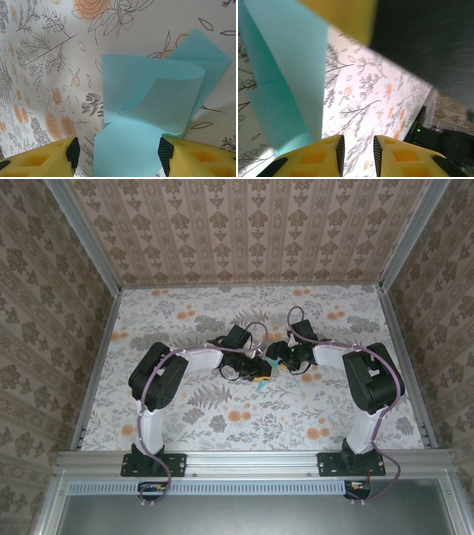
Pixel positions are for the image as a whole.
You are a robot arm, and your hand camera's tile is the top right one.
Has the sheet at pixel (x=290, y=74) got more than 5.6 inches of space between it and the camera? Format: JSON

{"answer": false}

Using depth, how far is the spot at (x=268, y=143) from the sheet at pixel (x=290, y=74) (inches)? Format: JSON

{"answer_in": 1.8}

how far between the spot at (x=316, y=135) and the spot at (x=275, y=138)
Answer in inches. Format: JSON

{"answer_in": 1.3}

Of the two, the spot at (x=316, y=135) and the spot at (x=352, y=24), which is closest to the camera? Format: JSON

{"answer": "spot at (x=352, y=24)"}

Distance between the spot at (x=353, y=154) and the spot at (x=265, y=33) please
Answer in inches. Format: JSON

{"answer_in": 6.1}

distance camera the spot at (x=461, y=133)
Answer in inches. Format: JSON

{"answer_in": 12.8}

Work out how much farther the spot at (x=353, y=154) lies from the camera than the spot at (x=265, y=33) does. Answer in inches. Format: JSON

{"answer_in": 4.0}

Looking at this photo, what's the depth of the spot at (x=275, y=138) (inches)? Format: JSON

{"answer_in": 3.6}

